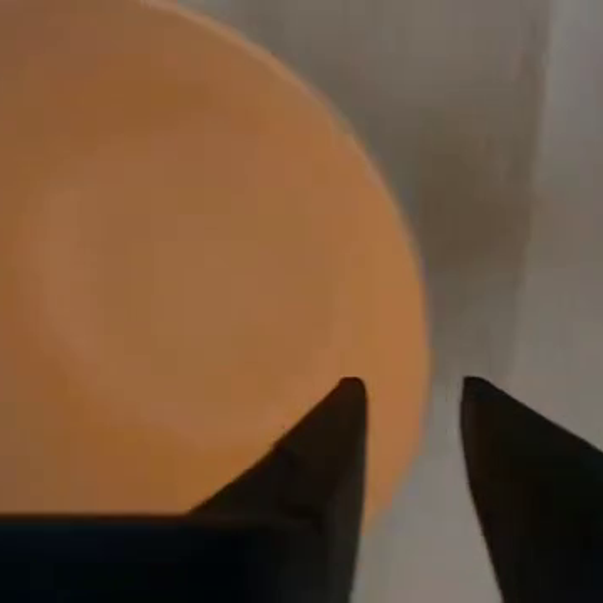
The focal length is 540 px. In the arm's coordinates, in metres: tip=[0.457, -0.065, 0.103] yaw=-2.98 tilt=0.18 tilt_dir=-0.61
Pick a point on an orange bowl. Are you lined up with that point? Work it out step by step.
Orange bowl: at (116, 252)
Where the gripper would land: (430, 306)
Offset right in the picture ≈ -0.113 m
Offset up in the picture ≈ 0.020 m
Picture right, in the arm's axes = (cos(yaw), sin(yaw)) = (cos(-2.98), sin(-2.98)) = (-0.987, -0.161)
Picture up, in the arm's axes = (-sin(yaw), cos(yaw)) = (0.161, -0.987)
Move = offset right · picture right + offset up · picture up = -0.113 · (-0.987, -0.161) + 0.020 · (0.161, -0.987) = (0.115, -0.002) m
Target = tip + move = (0.457, -0.065) + (0.115, -0.002) = (0.572, -0.067) m
Length of the move = √(0.115² + (-0.002)²) = 0.115 m
Lined up (within 0.02 m)? 0.115 ≥ 0.02, so no
